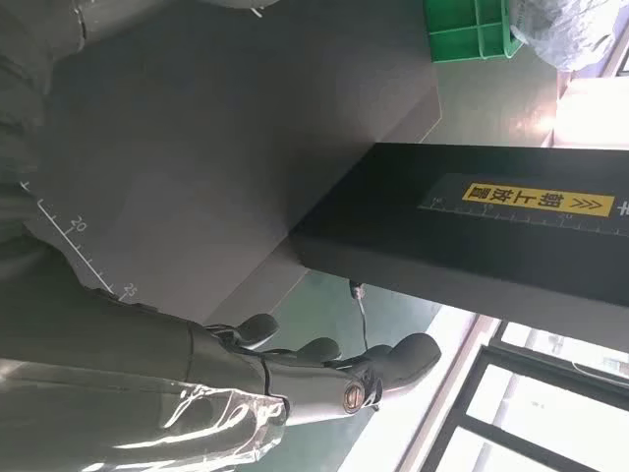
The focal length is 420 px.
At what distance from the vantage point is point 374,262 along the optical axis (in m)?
0.299

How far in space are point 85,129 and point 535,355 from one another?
313.3 centimetres

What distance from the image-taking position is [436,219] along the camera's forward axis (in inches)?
11.45

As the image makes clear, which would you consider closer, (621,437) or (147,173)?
(147,173)

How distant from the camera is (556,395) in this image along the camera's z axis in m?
2.605

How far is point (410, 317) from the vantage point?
602 mm

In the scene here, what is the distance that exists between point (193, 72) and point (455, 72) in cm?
39.9

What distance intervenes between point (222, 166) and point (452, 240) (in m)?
0.158

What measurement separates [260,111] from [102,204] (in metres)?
0.127

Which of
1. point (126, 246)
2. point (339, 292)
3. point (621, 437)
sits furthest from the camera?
point (621, 437)

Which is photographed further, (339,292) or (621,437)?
(621,437)

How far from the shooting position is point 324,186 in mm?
369

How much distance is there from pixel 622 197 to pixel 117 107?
289mm

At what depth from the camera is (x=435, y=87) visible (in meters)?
0.502

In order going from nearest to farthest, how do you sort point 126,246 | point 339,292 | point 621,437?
1. point 126,246
2. point 339,292
3. point 621,437

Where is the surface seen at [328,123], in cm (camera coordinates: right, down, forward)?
(1.3, -9.5, 36.0)

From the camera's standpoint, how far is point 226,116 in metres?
0.281

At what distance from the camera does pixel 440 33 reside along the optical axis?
1.486 feet

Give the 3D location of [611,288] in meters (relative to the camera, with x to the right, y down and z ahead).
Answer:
(0.144, 0.025, 0.198)

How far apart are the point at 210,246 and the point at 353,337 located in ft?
0.846

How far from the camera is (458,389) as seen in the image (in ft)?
8.773

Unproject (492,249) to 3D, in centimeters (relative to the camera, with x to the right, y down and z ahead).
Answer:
(10.7, 0.8, 24.9)

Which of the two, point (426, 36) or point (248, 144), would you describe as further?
point (426, 36)
